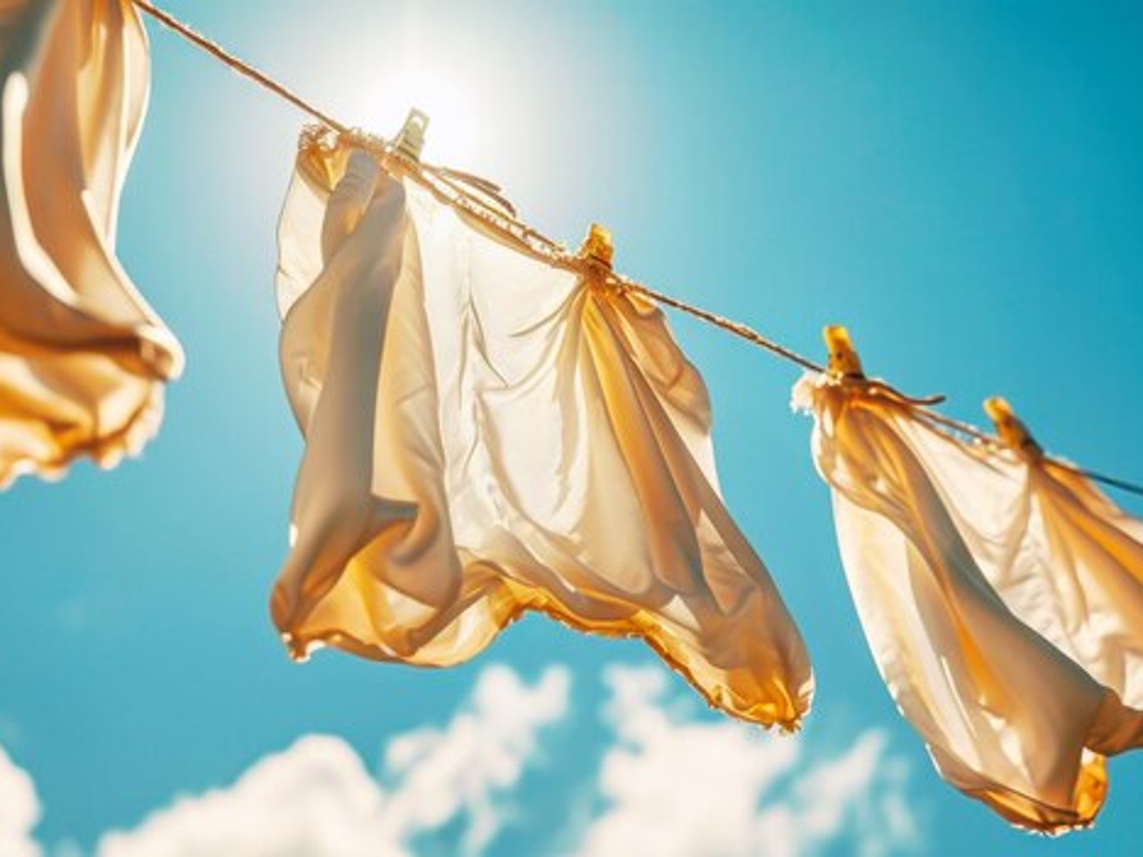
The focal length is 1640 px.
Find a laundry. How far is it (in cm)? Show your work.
Location: (501, 448)
Opposite edges: (282, 228), (794, 726)
Size in the image = √((794 - 282)² + (726 - 228)²) = 714 px
Actual size ≈ 55.0 cm
Depth = focal length × actual size / size in the image = 1640 × 55.0 / 714 = 126.3 cm
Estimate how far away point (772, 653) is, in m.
1.269
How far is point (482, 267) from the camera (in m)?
1.469
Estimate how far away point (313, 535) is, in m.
1.003
